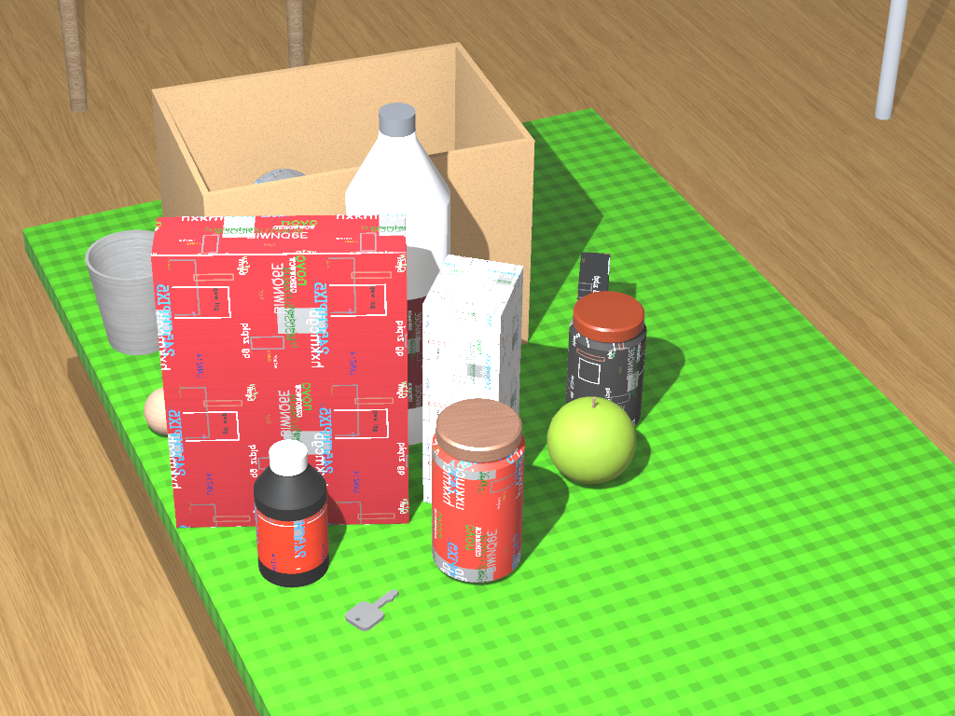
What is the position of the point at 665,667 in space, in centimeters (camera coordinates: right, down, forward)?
(14.6, 24.0, 159.8)

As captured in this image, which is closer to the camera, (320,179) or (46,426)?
(320,179)

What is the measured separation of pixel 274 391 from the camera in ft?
5.40

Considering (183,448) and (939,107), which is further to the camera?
(939,107)

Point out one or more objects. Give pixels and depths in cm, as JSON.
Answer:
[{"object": "bottle", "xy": [291, 517], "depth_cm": 162.4}, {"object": "jar", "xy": [477, 489], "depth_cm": 161.0}]

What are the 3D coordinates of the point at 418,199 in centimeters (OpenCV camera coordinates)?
(-4.9, -13.0, 168.6)

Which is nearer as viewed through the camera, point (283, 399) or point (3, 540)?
point (283, 399)

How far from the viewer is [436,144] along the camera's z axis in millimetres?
2024

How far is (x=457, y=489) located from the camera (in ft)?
5.30

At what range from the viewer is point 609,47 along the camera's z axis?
12.341ft

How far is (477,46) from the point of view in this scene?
3.76m

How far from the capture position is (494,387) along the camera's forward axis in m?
1.67

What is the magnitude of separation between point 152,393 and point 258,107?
0.994ft

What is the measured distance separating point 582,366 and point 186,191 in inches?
14.96

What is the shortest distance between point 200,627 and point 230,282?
1.00m

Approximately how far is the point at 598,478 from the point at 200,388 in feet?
1.15

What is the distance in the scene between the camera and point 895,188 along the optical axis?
336.5cm

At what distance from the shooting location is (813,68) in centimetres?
370.4
